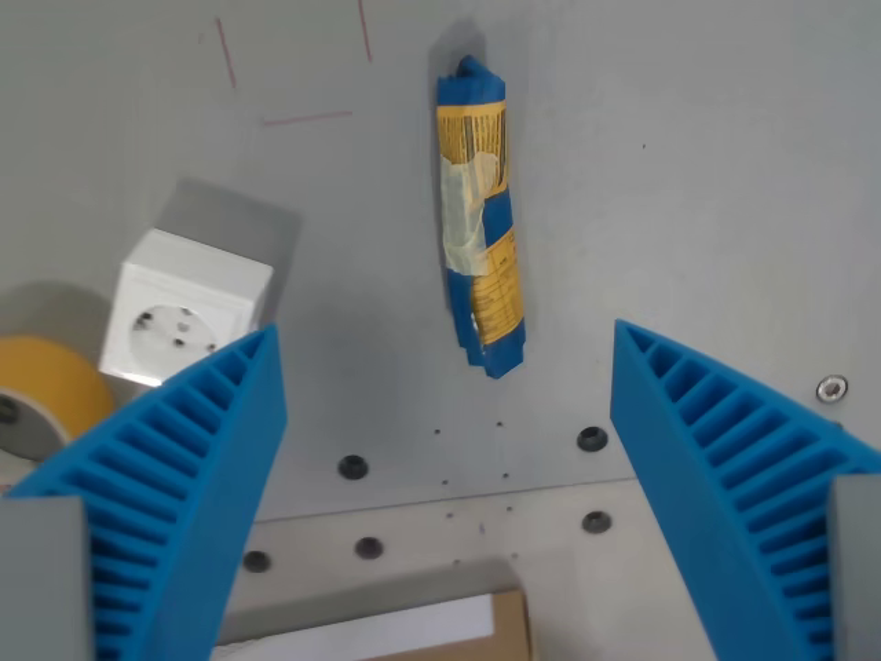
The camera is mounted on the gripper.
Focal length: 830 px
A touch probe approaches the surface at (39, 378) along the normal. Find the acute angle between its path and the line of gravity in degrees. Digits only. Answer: 86
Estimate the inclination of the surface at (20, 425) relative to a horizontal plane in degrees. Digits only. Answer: 2
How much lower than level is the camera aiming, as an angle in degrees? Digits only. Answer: 64
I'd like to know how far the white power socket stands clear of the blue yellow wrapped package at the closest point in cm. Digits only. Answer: 8.8
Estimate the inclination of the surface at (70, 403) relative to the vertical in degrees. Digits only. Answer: 4
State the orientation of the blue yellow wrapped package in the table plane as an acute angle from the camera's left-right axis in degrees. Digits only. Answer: 83
